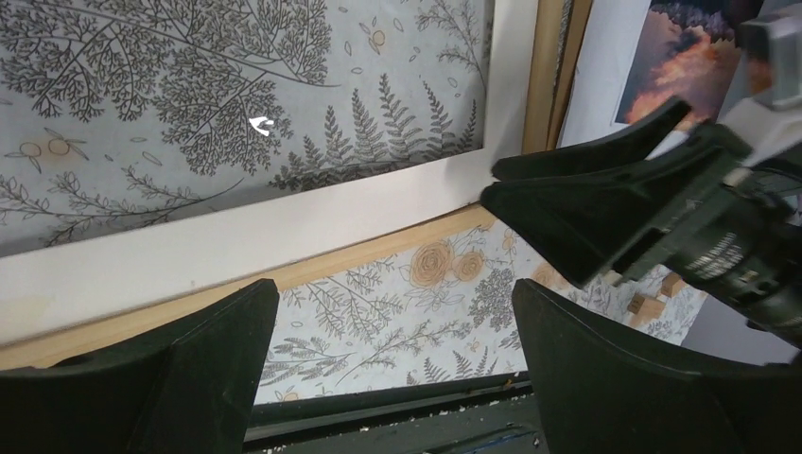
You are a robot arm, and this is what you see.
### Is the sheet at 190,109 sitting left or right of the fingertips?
Left

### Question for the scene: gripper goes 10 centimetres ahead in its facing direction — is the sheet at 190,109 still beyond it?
No

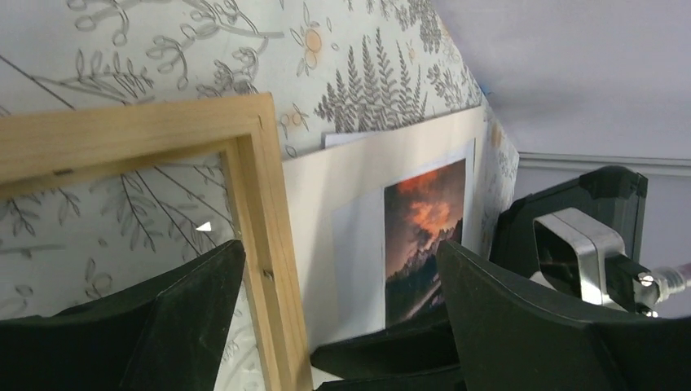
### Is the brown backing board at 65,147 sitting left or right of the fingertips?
Left

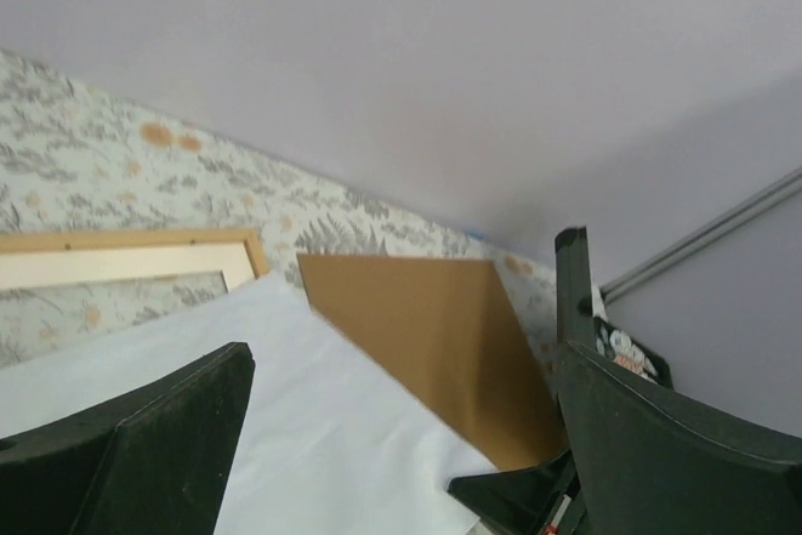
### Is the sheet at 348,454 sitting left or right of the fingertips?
Left

